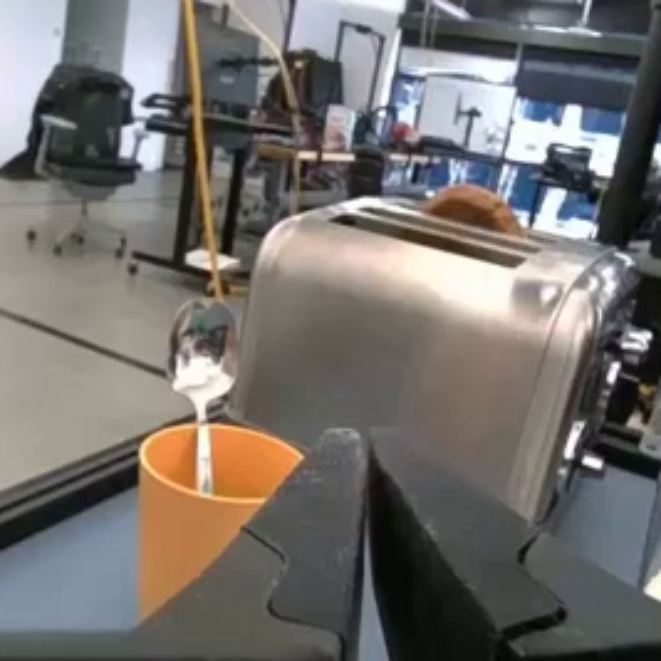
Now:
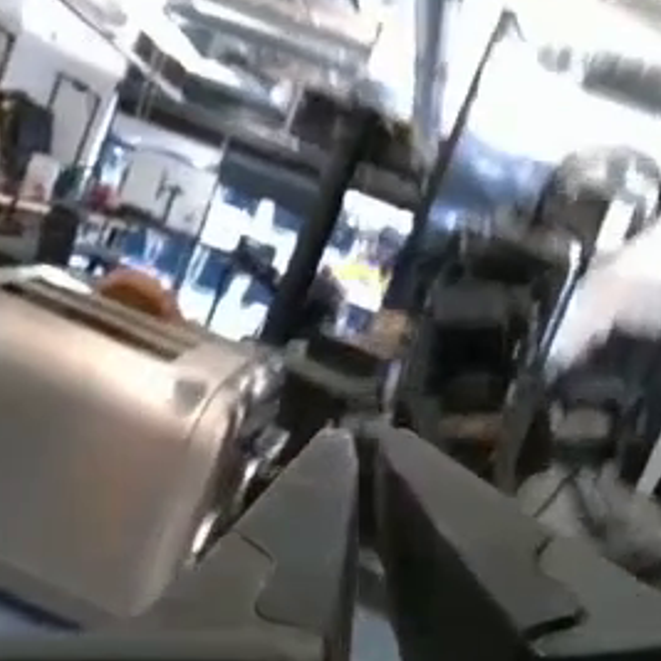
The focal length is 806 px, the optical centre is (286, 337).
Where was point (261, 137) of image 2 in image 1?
[557, 35]
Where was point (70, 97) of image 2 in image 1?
[355, 43]
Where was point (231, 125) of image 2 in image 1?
[523, 30]
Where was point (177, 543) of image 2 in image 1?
[547, 450]
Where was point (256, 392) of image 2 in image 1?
[608, 292]
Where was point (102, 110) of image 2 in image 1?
[388, 48]
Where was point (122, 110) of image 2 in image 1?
[407, 43]
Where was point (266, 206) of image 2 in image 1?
[572, 110]
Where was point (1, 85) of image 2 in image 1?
[290, 47]
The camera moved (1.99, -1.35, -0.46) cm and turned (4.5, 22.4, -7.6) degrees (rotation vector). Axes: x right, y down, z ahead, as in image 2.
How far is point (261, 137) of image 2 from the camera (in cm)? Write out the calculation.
Match in image 1: (557, 35)
Lens distortion: small
Without the rotation = (557, 35) rotated by (-4.5, -22.4, 7.6) degrees = (261, 136)
Disparity in y = 136 - 137 = -1 px, too small to triangulate
Depth by eye: about 502.9 cm
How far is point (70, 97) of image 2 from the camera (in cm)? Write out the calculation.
Match in image 1: (355, 43)
Lens distortion: small
Without the rotation = (355, 43) rotated by (-4.5, -22.4, 7.6) degrees = (71, 95)
Disparity in y = 95 - 97 = -2 px, too small to triangulate
Depth by eye: about 483.6 cm
